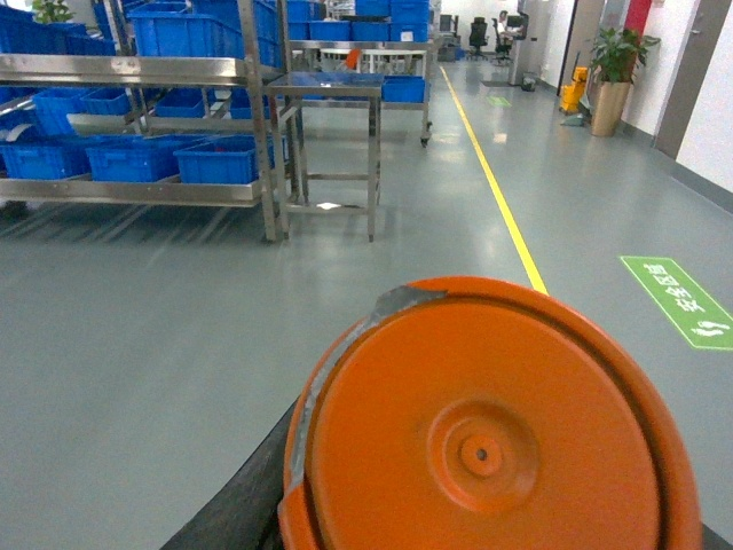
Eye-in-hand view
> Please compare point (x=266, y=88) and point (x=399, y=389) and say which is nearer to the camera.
Depth-wise, of point (x=266, y=88) and point (x=399, y=389), the nearer is point (x=399, y=389).
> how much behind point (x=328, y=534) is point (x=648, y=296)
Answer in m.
The offset in depth of point (x=648, y=296) relative to point (x=328, y=534) is 1.97 meters.
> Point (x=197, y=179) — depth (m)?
Point (x=197, y=179) has a depth from the camera of 2.18 meters.
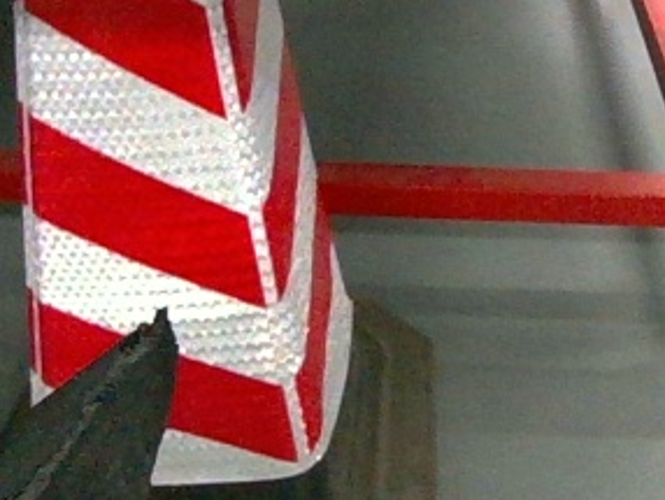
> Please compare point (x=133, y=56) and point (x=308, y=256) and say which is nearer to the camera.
Depth-wise, of point (x=133, y=56) and point (x=308, y=256), the nearer is point (x=133, y=56).
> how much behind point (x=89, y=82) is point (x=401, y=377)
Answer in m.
The offset in depth of point (x=401, y=377) relative to point (x=89, y=82) is 0.31 meters.
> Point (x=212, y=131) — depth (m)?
Point (x=212, y=131) has a depth from the camera of 0.55 meters.
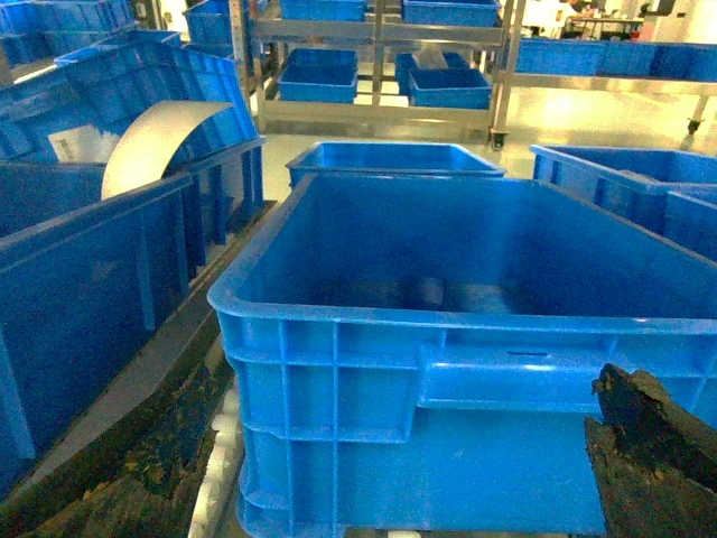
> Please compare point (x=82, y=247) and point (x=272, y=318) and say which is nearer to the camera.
Depth-wise, of point (x=82, y=247) and point (x=272, y=318), the nearer is point (x=272, y=318).
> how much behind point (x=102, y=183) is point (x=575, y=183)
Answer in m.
The offset in depth of point (x=575, y=183) relative to point (x=102, y=183) is 0.25 meters.
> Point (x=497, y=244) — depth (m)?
Point (x=497, y=244) has a depth from the camera of 0.63 meters.
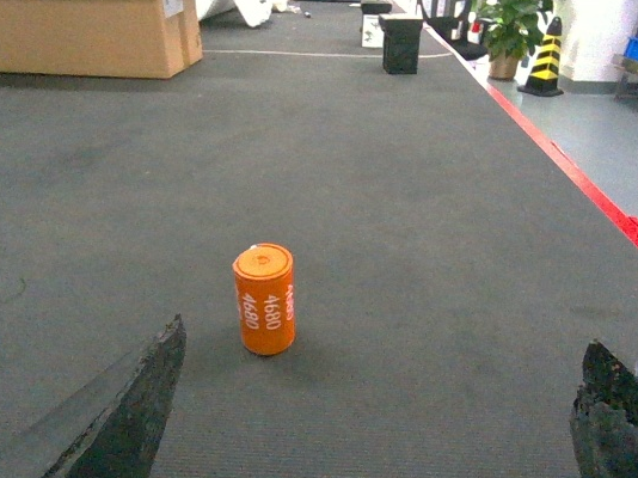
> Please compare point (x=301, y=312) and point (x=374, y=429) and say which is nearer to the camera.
Depth-wise, of point (x=301, y=312) and point (x=374, y=429), the nearer is point (x=374, y=429).
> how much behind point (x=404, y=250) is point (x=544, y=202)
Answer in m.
The offset in depth of point (x=544, y=202) relative to point (x=404, y=250) is 0.11 meters.
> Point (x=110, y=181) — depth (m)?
Point (x=110, y=181) has a depth from the camera of 0.66 meters.
